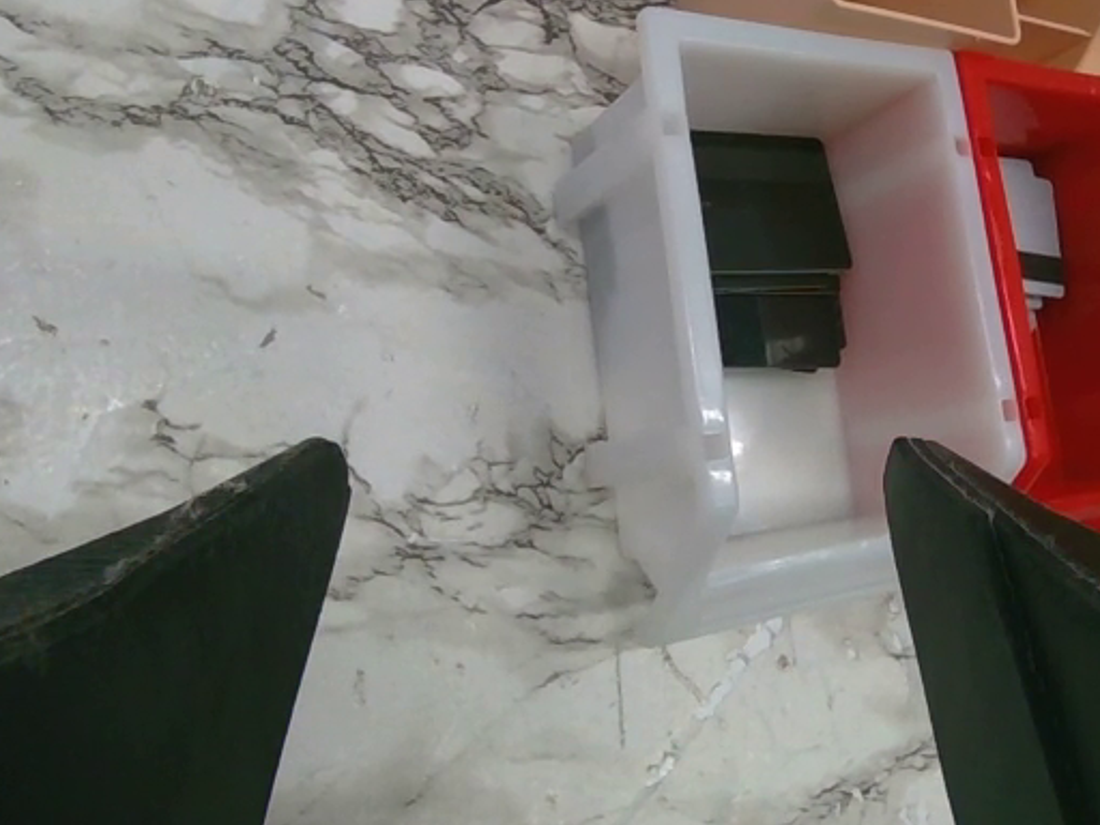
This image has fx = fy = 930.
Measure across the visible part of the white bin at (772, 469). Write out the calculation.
Real size ≈ 18.5 cm
Edges: (731, 23), (831, 601)
Apparent size = √((831 - 731)² + (601 - 23)²) = 587 px
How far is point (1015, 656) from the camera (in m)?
0.099
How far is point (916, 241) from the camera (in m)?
0.323
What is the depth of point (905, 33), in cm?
29.8
